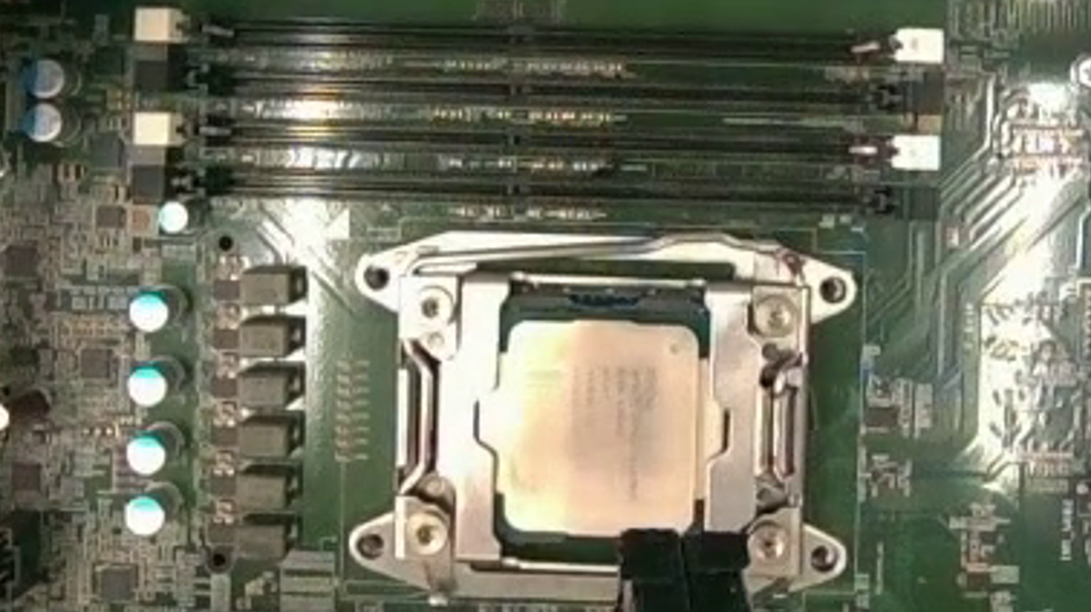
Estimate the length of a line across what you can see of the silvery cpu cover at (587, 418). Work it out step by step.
Real span: about 8.2 cm
Edges: (397, 413), (804, 425)
Span in the image = sqrt((804 - 397)^2 + (425 - 413)^2) = 407 px
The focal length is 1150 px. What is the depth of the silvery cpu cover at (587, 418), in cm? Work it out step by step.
Distance = focal length * real span / span in the image = 1150 * 8.2 / 407 = 23.2 cm
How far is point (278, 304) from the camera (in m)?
0.234
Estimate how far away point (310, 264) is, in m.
0.237
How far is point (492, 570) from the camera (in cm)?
23.6
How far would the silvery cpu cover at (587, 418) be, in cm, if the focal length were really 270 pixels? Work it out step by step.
Distance = focal length * real span / span in the image = 270 * 8.2 / 407 = 5.4 cm
